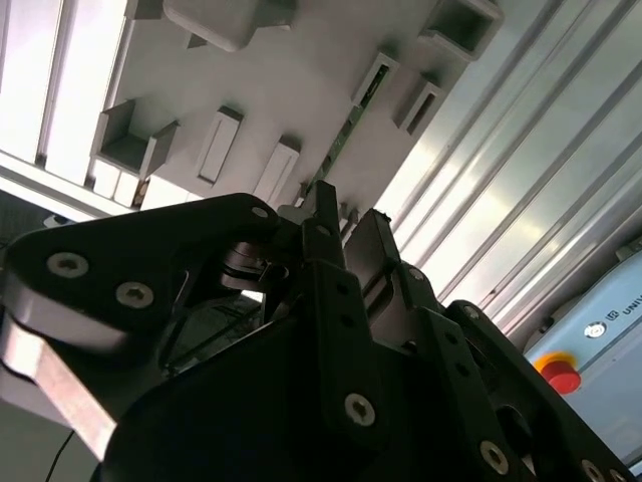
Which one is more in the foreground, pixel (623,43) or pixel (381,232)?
pixel (381,232)
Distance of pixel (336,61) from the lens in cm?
26.5 cm
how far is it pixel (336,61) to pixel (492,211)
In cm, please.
17.2 cm
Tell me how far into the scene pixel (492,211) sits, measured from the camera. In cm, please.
32.4 cm
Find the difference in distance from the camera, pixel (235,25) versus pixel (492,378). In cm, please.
3.3 cm
